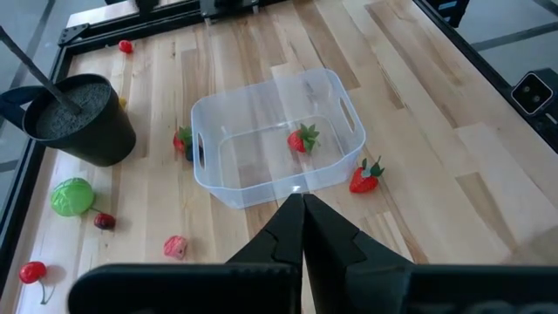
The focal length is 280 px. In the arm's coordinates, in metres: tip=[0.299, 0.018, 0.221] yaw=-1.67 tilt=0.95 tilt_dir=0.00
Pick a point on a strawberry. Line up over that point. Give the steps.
Strawberry: pixel (364, 177)
Going straight down, the gripper lands at: (323, 298)
Error right in the image ≈ 0.062 m
Error up in the image ≈ 0.131 m
Image right, in the arm's axes = (cos(yaw), sin(yaw)) = (cos(-1.67), sin(-1.67)) = (-0.099, -0.995)
Image up, in the arm's axes = (-sin(yaw), cos(yaw)) = (0.995, -0.099)
Move = error right · image right + error up · image up = 0.062 · (-0.099, -0.995) + 0.131 · (0.995, -0.099) = (0.124, -0.075) m
Target = tip + move = (0.299, 0.018) + (0.124, -0.075) = (0.423, -0.057) m
Length of the move = √(0.124² + (-0.075)²) = 0.145 m
Lined up before moving (within 0.02 m)? 0.145 ≥ 0.02, so no
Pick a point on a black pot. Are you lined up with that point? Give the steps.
Black pot: pixel (101, 143)
Going straight down, the gripper lands at: (323, 298)
Error right in the image ≈ -0.284 m
Error up in the image ≈ 0.189 m
Image right, in the arm's axes = (cos(yaw), sin(yaw)) = (cos(-1.67), sin(-1.67)) = (-0.099, -0.995)
Image up, in the arm's axes = (-sin(yaw), cos(yaw)) = (0.995, -0.099)
Move = error right · image right + error up · image up = -0.284 · (-0.099, -0.995) + 0.189 · (0.995, -0.099) = (0.216, 0.264) m
Target = tip + move = (0.299, 0.018) + (0.216, 0.264) = (0.515, 0.282) m
Length of the move = √(0.216² + 0.264²) = 0.341 m
Lined up (within 0.02 m)? 0.341 ≥ 0.02, so no
